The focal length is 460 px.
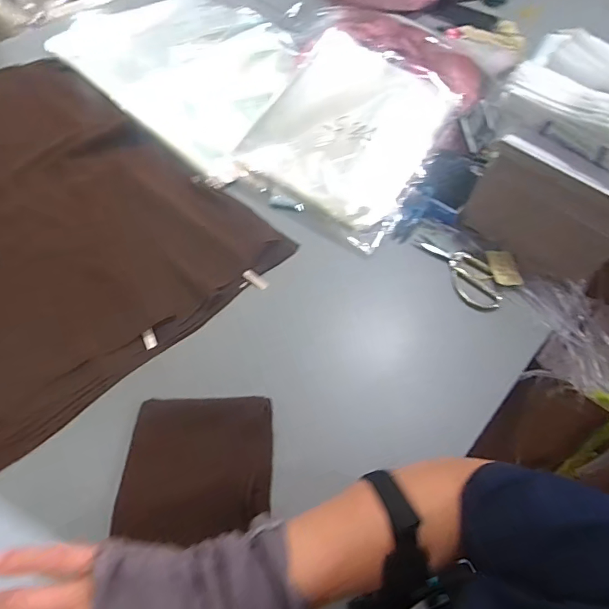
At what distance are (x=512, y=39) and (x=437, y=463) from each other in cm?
98.1

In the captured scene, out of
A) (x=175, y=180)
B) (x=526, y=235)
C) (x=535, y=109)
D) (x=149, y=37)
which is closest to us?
(x=535, y=109)

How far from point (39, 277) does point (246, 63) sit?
594 mm

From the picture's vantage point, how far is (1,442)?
20.79 inches

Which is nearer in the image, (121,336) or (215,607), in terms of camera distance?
(215,607)

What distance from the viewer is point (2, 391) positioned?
21.71 inches

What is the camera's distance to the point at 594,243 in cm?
60.4

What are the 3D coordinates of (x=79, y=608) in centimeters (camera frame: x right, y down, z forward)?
(-13.1, 17.7, 28.2)

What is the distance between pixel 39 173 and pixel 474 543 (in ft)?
2.483

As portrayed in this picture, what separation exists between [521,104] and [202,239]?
48.1 centimetres

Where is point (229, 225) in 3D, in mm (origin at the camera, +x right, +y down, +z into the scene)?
(-113, -120, 698)

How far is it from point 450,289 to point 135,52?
80.7 centimetres

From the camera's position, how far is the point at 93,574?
293mm

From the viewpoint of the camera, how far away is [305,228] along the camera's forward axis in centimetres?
70.8

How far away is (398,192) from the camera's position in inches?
28.58

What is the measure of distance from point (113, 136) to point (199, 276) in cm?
31.5

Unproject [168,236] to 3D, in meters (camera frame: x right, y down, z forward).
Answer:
(-0.199, -0.100, 0.683)

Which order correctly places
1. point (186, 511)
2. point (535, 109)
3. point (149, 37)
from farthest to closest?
point (149, 37)
point (535, 109)
point (186, 511)

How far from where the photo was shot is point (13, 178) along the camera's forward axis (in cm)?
72.0

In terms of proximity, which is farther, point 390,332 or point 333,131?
point 333,131

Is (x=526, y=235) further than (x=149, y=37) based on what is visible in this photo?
No

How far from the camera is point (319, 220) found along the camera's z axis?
0.707 meters

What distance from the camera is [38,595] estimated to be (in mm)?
287
